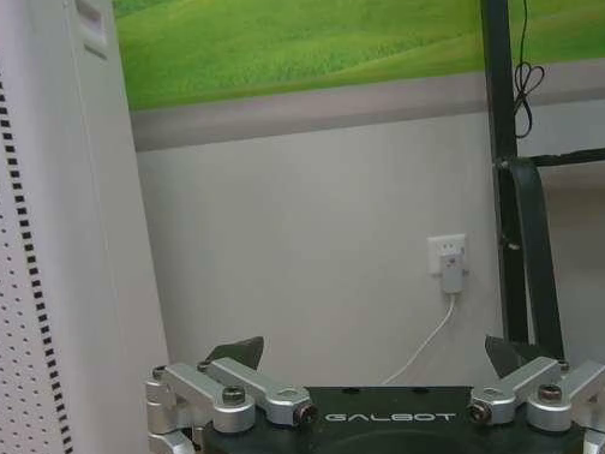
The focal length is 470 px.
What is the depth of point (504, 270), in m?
0.921
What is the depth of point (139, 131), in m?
0.989
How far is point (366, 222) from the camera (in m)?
1.028
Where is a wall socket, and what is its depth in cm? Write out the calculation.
Location: (449, 243)
Opposite edges: (427, 256), (466, 253)
Apparent size = √((466 − 427)² + (256 − 253)²) = 39 px
Actual size ≈ 8.3 cm
Distance from the camera = focal length × actual size ÷ apparent size = 470 × 8.3 ÷ 39 = 100.0 cm
